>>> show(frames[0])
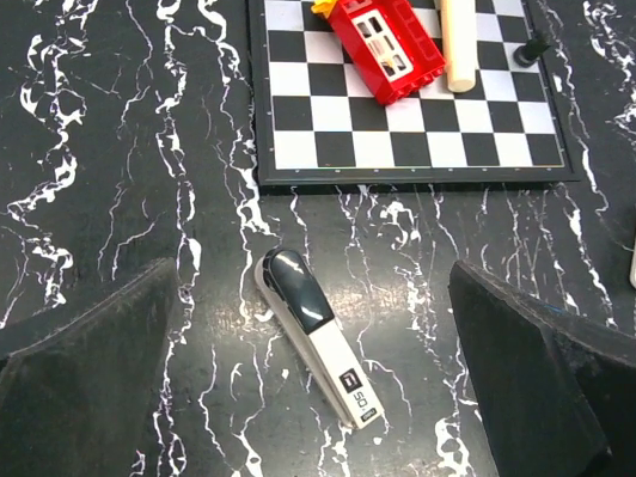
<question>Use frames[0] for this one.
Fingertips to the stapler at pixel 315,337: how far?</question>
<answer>Roughly 20.0 centimeters.</answer>
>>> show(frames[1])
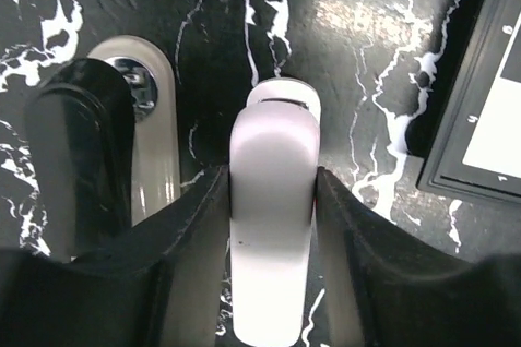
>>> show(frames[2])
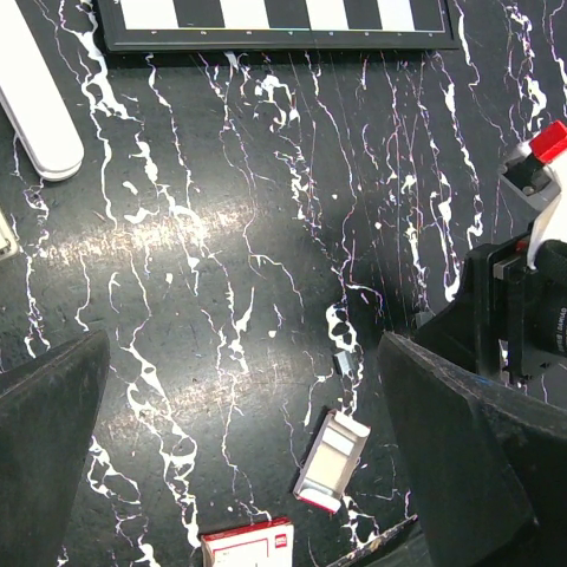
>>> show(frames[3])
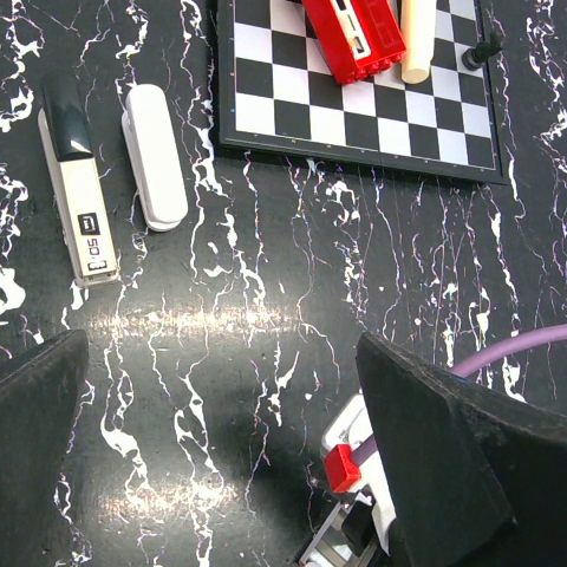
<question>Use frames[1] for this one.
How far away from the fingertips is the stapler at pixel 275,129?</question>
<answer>approx 2.7 centimeters</answer>
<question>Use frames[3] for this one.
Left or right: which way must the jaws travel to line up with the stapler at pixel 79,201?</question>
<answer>left</answer>
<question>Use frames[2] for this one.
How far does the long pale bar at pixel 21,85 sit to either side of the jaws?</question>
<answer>Probably 12.7 centimeters left.</answer>
